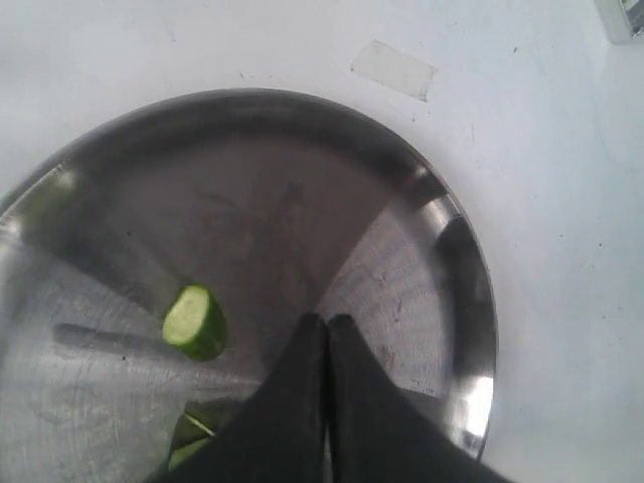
> How much distance lies between the green vegetable at pixel column 195, row 322 and the plate at pixel column 303, row 191, point to point?
75 millimeters.
> Quick one: depth of the plate at pixel column 303, row 191?
228 millimeters.
> How far off is the green vegetable at pixel column 195, row 322 from whoever took this picture?
196 millimeters.
> How far is the point at column 180, row 302 located from the point at column 376, row 401?
140 millimeters.
> Report the depth value at the point at column 375, row 405.
78 millimeters.
> From the camera's viewpoint, is the point at column 577, row 204 closer in than the point at column 180, row 302? (Y/N)
N.
> How much larger is the depth of the point at column 17, row 130 than that of the point at column 376, row 401?
97 millimeters.
> Which lies at the greater depth: the point at column 383, row 355 or the point at column 47, row 173?
The point at column 383, row 355.
